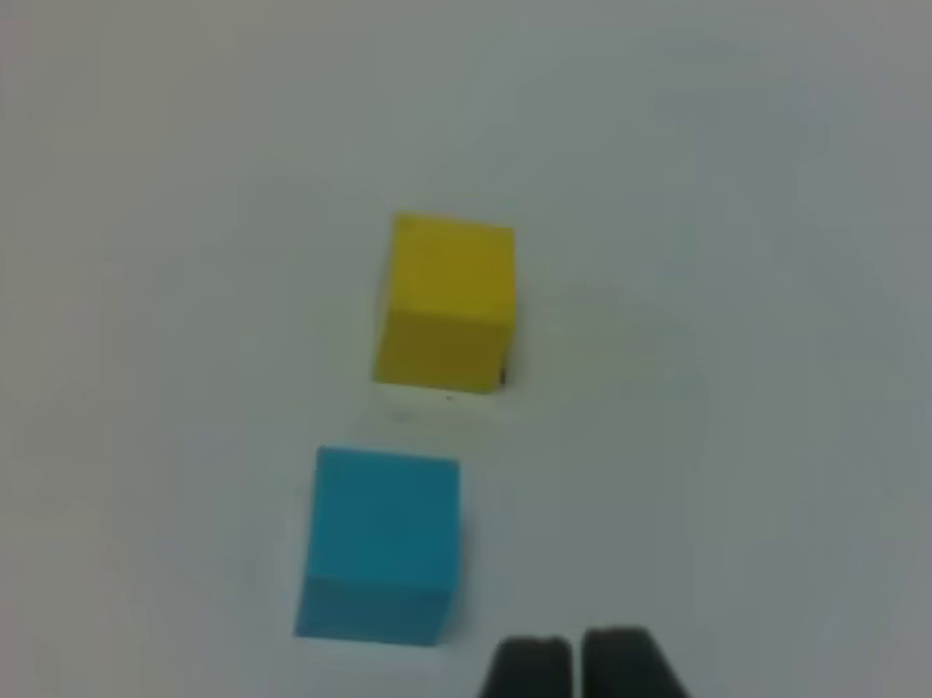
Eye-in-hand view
> What's the distance from my viewpoint to the yellow cube located at [451, 285]?
[A] 62.9 centimetres
[B] 41.0 centimetres
B
> Looking at this frame, how far are the fingertips from the blue cube located at [382, 534]?
[A] 6.2 centimetres
[B] 23.9 centimetres
[C] 9.8 centimetres
[D] 15.3 centimetres
B
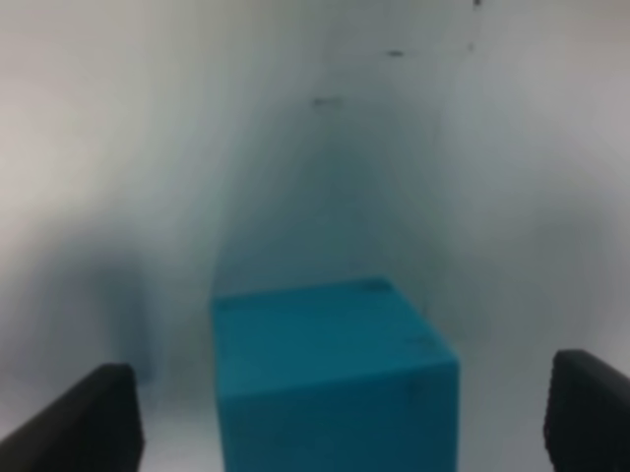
> What's the distance from my viewpoint to the blue cube located at [338, 381]?
[A] 20.1 centimetres
[B] 9.6 centimetres
B
